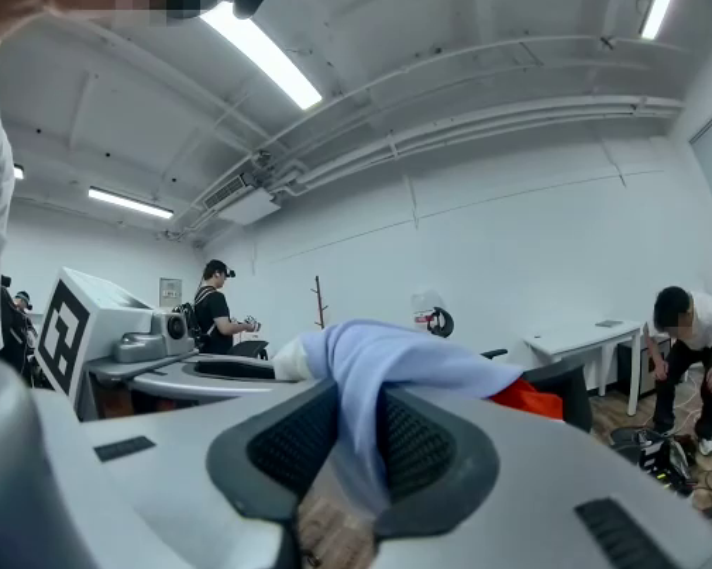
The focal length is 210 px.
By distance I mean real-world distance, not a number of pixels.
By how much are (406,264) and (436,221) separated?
0.53 m

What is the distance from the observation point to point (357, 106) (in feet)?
6.37

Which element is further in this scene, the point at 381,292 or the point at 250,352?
the point at 381,292

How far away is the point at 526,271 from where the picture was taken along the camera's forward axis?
164.8 cm

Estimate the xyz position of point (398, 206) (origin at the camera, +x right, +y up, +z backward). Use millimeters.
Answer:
(462, 853, -2203)

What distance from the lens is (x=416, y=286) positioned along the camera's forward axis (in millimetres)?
2085

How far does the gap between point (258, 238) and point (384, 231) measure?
204.2cm

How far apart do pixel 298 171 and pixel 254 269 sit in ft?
5.52

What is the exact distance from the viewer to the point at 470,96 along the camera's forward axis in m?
1.74

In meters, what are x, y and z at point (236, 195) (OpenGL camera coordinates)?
(-1.513, 1.104, -2.340)

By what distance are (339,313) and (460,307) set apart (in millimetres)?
1305

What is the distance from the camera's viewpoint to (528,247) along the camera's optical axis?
5.391ft

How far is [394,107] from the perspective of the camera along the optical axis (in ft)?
5.60

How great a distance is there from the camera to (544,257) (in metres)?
1.57

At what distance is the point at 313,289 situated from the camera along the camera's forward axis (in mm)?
2605

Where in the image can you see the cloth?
(356, 434)

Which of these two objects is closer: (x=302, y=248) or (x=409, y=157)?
(x=409, y=157)

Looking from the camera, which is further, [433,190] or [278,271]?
[278,271]
